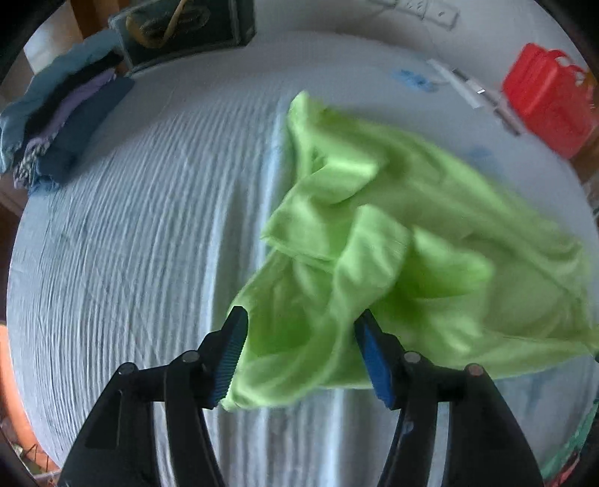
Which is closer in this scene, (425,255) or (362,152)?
(425,255)

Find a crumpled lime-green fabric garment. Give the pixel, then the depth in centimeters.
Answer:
(393, 255), 11.3 centimeters

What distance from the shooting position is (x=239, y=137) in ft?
0.584

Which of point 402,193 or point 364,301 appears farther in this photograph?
point 402,193

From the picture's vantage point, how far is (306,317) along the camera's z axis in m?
0.117

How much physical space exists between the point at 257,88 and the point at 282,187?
5.81 inches

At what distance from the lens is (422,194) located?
0.507 feet

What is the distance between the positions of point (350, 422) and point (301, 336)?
0.216ft

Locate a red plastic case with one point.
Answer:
(550, 100)

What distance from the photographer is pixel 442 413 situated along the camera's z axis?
10.9 centimetres

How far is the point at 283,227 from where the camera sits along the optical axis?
0.430 feet

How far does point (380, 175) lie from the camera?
15.5cm

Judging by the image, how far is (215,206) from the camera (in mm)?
155

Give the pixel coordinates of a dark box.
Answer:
(184, 29)

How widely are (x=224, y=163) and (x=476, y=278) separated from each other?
0.685ft

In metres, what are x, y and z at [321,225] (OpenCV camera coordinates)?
(0.011, -0.016, 0.130)

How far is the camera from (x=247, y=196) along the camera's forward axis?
0.517ft

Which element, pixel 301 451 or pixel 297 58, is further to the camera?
pixel 297 58

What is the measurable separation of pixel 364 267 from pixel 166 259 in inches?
4.98

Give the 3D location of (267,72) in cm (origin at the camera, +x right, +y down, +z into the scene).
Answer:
(-4.3, -22.7, 22.2)
